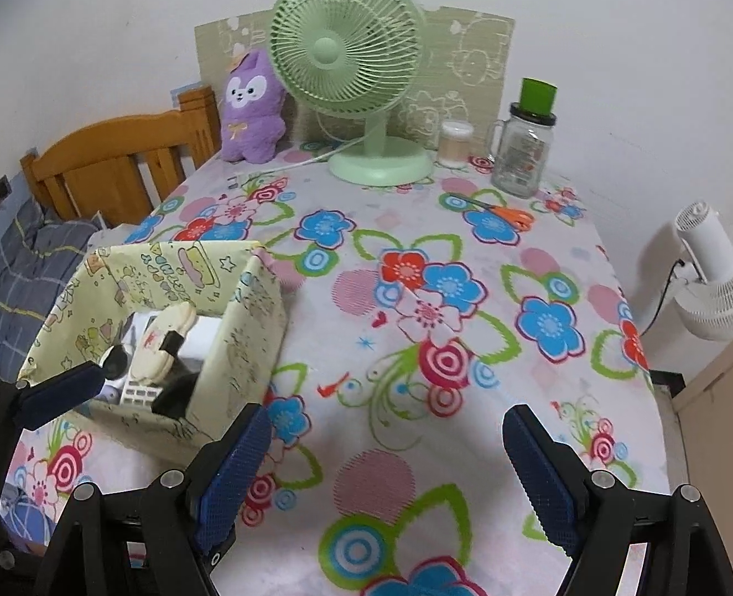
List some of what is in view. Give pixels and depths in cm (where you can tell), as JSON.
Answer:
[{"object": "green desk fan", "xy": [348, 77], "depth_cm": 34.4}, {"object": "glass jar", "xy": [525, 144]}, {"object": "white fan", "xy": [727, 282]}, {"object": "purple plush", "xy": [249, 105], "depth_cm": 49.5}]

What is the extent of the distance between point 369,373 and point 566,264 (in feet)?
0.94

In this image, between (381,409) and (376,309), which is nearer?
(381,409)

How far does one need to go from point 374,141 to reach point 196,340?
41.0 cm

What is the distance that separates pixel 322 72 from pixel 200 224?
0.859 feet

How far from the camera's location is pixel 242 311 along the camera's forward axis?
0.21 m

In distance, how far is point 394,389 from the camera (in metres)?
0.27

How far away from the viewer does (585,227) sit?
0.43 m

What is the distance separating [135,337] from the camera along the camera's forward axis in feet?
0.96

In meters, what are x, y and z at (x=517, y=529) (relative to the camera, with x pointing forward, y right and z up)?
(0.183, 0.106, -0.164)

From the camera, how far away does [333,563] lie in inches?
6.90

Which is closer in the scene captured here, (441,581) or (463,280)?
(441,581)

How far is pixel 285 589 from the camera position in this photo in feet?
0.53

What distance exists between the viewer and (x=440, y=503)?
0.20m

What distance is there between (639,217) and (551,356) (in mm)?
565

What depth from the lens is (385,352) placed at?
292 millimetres

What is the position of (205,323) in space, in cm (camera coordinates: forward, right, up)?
(23.8, -12.2, -1.8)

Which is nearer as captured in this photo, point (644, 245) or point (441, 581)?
point (441, 581)
